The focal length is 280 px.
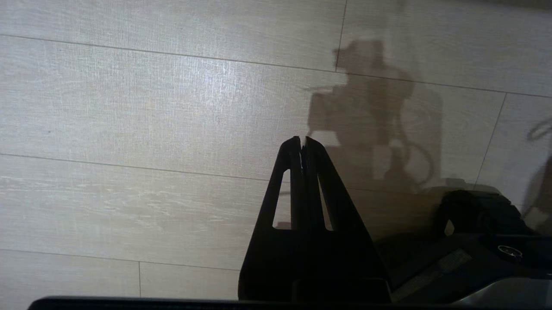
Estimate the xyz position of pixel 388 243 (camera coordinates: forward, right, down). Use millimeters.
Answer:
(539, 216, 167)

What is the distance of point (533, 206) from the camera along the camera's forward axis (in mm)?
516

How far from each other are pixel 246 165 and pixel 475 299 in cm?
35.4

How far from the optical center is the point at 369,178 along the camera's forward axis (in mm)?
501

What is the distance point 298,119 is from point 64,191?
44.4 cm

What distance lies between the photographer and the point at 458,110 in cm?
46.6

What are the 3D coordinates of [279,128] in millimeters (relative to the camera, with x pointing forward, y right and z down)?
(473, 5, -49)

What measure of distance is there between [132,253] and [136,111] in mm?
280

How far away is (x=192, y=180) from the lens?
0.499 m

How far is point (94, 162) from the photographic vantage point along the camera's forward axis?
19.29 inches

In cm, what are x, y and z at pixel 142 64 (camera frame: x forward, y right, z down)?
(44.3, -21.3, -14.8)

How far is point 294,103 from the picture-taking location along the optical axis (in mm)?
462

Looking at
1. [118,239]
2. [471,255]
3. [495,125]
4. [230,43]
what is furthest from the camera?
[118,239]

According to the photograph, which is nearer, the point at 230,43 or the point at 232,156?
the point at 230,43

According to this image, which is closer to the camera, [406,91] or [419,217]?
[406,91]

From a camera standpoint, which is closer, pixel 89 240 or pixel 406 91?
pixel 406 91

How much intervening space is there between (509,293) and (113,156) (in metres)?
0.573

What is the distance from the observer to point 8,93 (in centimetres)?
45.7

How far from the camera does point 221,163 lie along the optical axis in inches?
19.31

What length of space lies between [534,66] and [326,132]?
0.345 metres

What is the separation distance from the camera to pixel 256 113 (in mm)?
466

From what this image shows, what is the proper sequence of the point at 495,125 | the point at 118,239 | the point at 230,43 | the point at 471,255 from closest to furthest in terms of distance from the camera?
the point at 471,255 < the point at 230,43 < the point at 495,125 < the point at 118,239

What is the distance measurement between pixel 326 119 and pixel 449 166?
0.239 m
